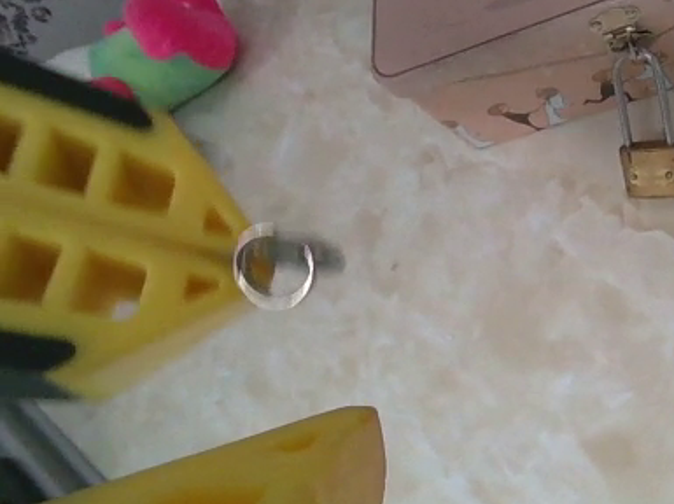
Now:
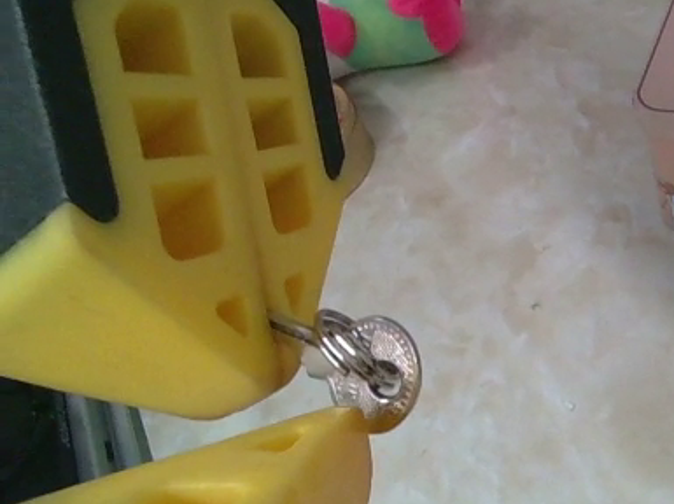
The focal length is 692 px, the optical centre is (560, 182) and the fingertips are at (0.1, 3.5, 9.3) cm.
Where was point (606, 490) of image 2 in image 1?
[499, 391]
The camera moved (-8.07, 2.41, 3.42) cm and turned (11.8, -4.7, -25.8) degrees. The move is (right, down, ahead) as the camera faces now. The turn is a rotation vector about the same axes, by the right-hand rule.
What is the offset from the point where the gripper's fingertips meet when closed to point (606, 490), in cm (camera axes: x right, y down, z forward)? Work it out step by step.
In image 1: (499, 391)
Lens distortion: small
With the camera's turn undone = (499, 391) rotated by (-11.8, 4.7, 25.8) degrees = (427, 511)
Parallax in x = 427 - 606 = -179 px
Pixels from centre = 427 - 560 = -133 px
Depth = (focal length * move right - pixels from centre * move ahead) / parallax = (692 * (-8.07) - (-133) * 3.42) / (-179) = (-5584.44 - (-454.86)) / (-179) = -5129.58 / (-179) = 28.7 cm
Right of the camera ≈ 1.9 cm
Down from the camera ≈ 12.9 cm
From the fingertips = (right, down, depth) - fingertips = (1.9, 12.9, 28.7) - (0.1, 3.5, 9.3) = (1.8, 9.4, 19.4) cm
Between the fingers? no
